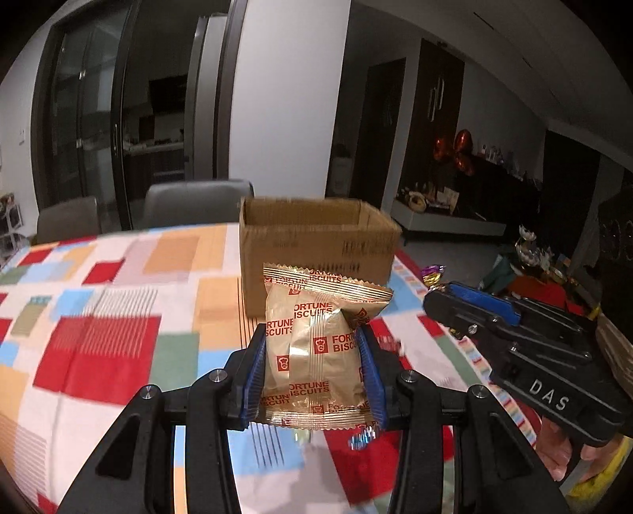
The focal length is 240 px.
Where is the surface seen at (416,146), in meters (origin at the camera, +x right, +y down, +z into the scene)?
(1.075, -1.282, 2.150)

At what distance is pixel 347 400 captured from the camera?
9.4 cm

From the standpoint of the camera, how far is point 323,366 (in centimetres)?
9.5

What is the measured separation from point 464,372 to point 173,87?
393.5cm

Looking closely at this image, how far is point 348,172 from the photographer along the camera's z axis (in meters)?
3.410

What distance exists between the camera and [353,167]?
11.059 feet

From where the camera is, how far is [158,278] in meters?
0.419

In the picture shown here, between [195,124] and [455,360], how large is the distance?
168.8cm

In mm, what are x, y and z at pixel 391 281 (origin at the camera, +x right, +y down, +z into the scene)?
(166, 26, 501)

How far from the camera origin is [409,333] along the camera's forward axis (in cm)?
37.6

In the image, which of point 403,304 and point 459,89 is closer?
point 403,304

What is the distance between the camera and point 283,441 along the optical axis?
216mm

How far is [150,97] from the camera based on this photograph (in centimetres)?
218.3

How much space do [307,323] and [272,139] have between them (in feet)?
4.440

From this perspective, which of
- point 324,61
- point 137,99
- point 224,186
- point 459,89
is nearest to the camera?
point 224,186

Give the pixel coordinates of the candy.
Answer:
[433, 274]

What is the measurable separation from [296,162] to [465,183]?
7.338ft

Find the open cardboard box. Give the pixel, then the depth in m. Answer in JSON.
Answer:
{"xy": [316, 245], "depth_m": 0.317}

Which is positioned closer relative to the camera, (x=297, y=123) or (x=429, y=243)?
(x=297, y=123)
